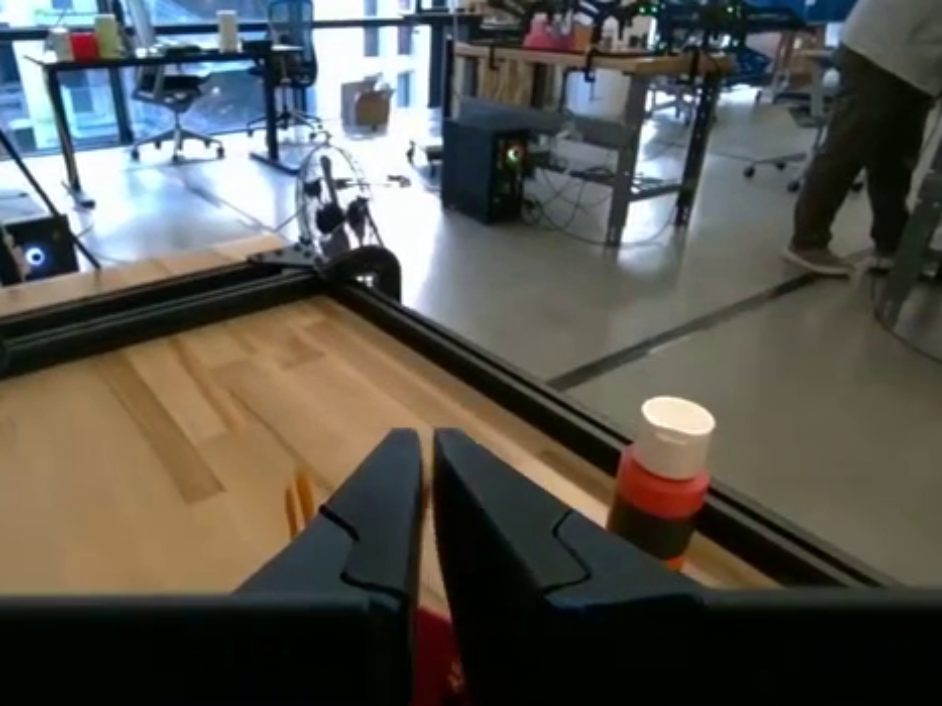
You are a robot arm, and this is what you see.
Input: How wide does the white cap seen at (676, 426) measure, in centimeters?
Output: 2.5
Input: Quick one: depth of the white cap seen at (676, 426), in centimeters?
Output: 24.7
